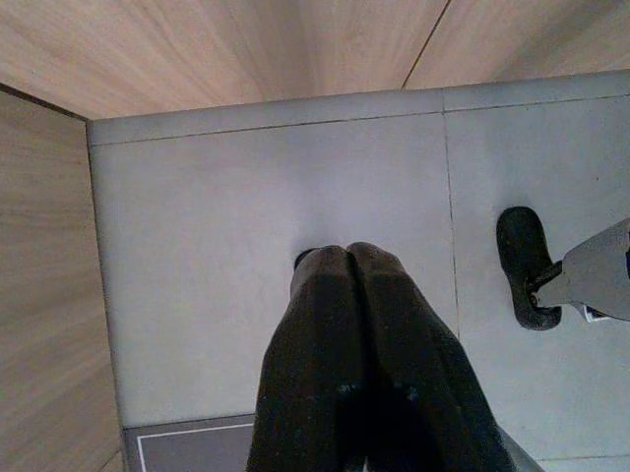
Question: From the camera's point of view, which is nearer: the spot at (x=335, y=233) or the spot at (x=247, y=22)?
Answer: The spot at (x=247, y=22).

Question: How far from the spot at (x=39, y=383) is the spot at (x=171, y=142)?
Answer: Approximately 393 mm.

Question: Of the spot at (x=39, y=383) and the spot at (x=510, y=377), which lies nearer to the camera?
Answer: The spot at (x=39, y=383).

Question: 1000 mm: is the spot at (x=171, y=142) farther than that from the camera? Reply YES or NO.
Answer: NO.

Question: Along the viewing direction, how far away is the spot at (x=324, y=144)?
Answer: Approximately 647 mm.

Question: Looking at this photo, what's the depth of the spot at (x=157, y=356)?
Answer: Approximately 678 mm.

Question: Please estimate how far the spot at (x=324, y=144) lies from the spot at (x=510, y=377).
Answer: Approximately 492 mm.

